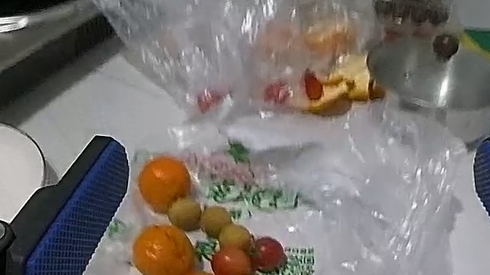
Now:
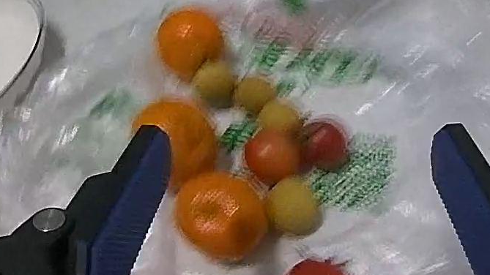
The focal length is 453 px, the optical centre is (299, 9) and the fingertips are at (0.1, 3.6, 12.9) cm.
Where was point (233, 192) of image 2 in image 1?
out of view
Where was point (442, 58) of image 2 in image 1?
[347, 191]
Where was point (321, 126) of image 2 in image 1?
[264, 242]
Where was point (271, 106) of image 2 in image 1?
[228, 228]
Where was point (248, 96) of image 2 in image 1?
[210, 221]
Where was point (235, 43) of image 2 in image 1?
[196, 182]
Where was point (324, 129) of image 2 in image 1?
[266, 244]
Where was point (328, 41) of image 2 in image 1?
[264, 180]
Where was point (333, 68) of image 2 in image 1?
[269, 199]
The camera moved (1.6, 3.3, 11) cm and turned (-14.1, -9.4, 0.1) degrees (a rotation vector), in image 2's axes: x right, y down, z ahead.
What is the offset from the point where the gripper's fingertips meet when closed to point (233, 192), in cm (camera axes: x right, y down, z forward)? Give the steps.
Same point in image 1: out of view, so can't triangulate
Depth by eye ≈ 17.5 cm
Right of the camera ≈ -2.7 cm
Down from the camera ≈ 7.6 cm
Offset = (right, down, depth) - fingertips = (-2.7, 7.6, 17.5) - (0.1, 3.6, 12.9) = (-2.8, 4.0, 4.6) cm
Would the fingertips close on that exact spot? no
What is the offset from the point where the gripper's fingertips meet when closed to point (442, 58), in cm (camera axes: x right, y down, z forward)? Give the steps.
Same point in image 1: (347, 191)
Lens distortion: noticeable, but triangulation still works here
With the camera's turn undone = (347, 191) rotated by (14.1, 9.4, -0.1) degrees = (419, 74)
Parallax in x = 419 - 442 = -23 px
Pixels from centre = 419 - 299 = 120 px
Depth = (focal length · move right - pixels from centre · move ahead) / parallax = (453 · 1.6 - 120 · 11) / (-23) = (724.8 - 1320) / (-23) = -595.2 / (-23) = 25.9 cm
Right of the camera ≈ 8.5 cm
Down from the camera ≈ 2.9 cm
Offset = (right, down, depth) - fingertips = (8.5, 2.9, 25.9) - (0.1, 3.6, 12.9) = (8.4, -0.7, 13.0) cm
Would the fingertips close on that exact spot? no
